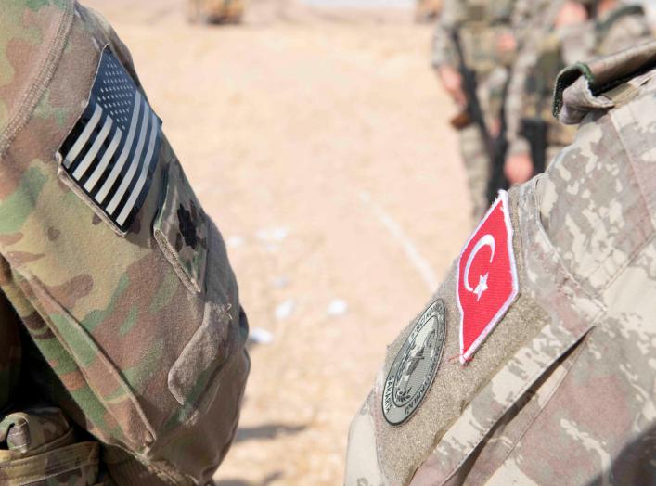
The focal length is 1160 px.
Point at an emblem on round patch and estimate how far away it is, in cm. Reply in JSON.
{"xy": [415, 365], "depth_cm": 57.6}
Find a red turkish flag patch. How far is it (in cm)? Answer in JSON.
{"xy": [485, 276], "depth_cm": 54.7}
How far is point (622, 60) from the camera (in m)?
0.54
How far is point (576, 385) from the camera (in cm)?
50.9
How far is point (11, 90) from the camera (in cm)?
52.7
